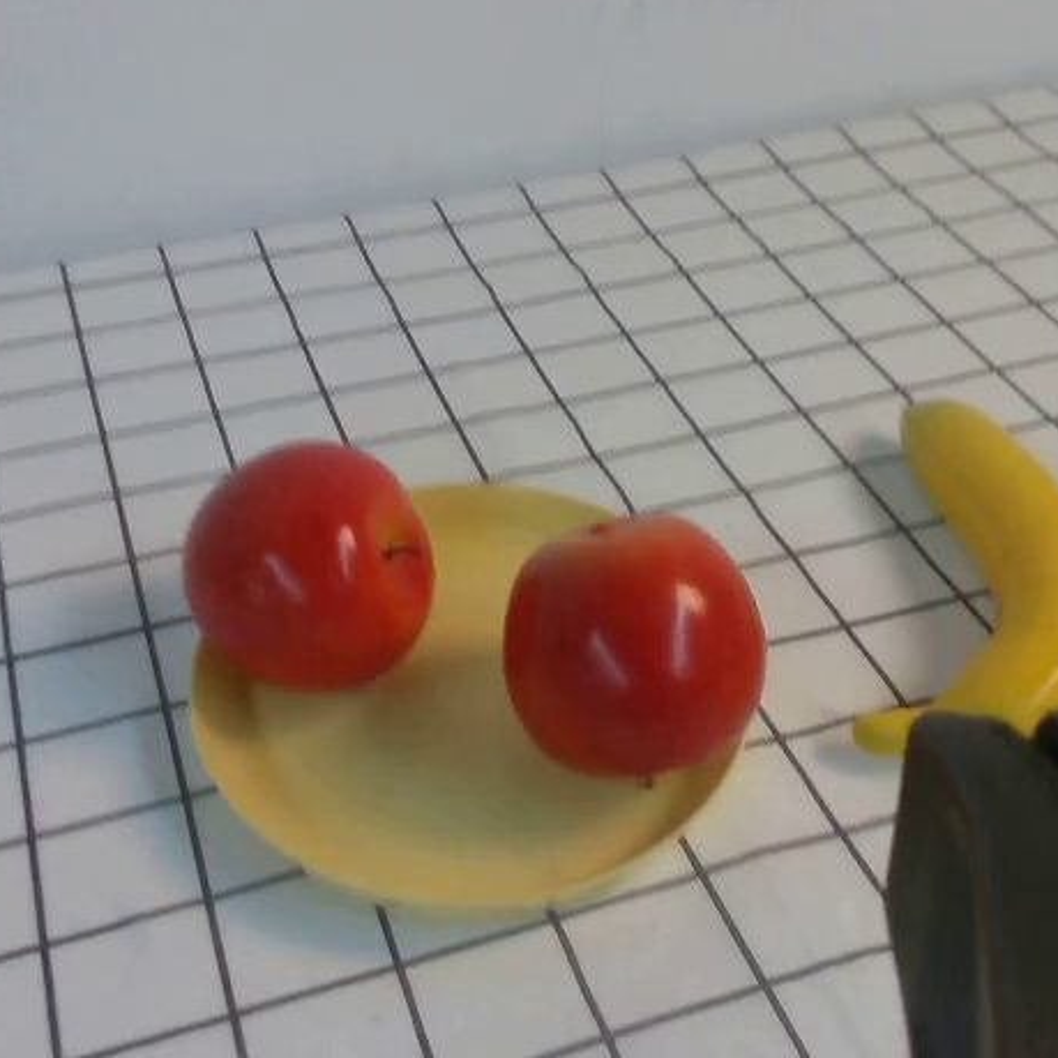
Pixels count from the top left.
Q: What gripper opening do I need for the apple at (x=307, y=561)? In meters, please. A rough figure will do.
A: 0.08 m
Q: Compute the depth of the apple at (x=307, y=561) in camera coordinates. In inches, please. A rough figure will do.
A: 17 in
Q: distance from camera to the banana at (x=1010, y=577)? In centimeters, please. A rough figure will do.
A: 47 cm
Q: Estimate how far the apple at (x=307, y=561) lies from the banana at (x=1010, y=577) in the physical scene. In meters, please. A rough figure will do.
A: 0.23 m
